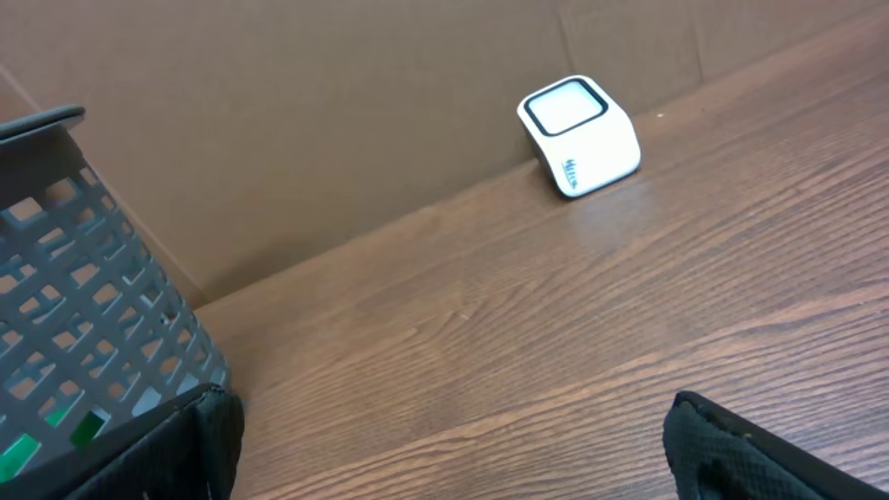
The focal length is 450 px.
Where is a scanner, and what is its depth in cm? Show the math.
Location: (581, 118)
Opposite edges: (538, 155), (624, 112)
Apparent size = sqrt((624 - 538)**2 + (155 - 112)**2) = 96 px
Real size ~ 9.3 cm
Depth = focal length * real size / apparent size = 450 * 9.3 / 96 = 43.6 cm
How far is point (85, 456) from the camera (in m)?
0.06
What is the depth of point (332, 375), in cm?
40.7
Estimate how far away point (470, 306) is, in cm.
40.4
